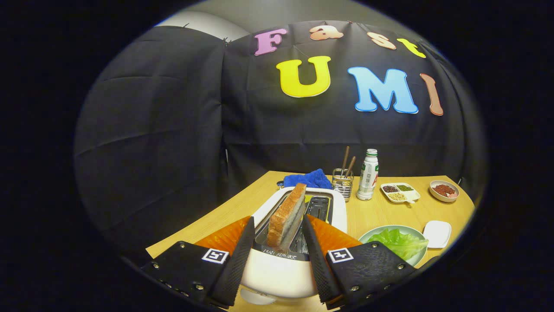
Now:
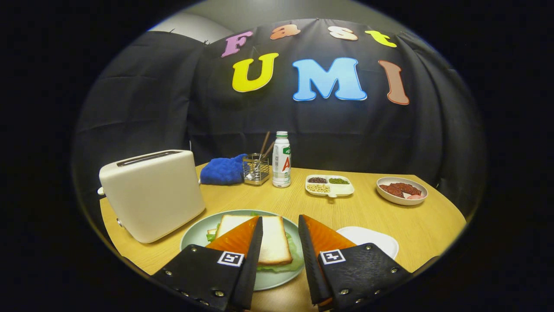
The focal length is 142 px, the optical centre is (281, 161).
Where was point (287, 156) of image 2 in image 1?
[377, 172]
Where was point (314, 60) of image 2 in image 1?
[368, 68]
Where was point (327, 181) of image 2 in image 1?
[397, 189]
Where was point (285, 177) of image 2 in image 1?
[372, 191]
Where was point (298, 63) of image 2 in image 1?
[354, 70]
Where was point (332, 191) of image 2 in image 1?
[408, 198]
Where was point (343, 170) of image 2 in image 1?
[398, 176]
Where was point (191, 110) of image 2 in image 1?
[228, 116]
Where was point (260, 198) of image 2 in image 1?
[362, 214]
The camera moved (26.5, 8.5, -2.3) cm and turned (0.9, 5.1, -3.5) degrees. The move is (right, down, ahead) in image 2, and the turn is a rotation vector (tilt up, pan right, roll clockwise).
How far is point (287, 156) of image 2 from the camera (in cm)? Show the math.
Same point in image 1: (377, 172)
Lens distortion: too large to triangulate
Depth by eye ≈ 44.5 cm
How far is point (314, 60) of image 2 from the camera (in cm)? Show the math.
Same point in image 1: (368, 68)
Lens distortion: too large to triangulate
Depth by eye ≈ 52.9 cm
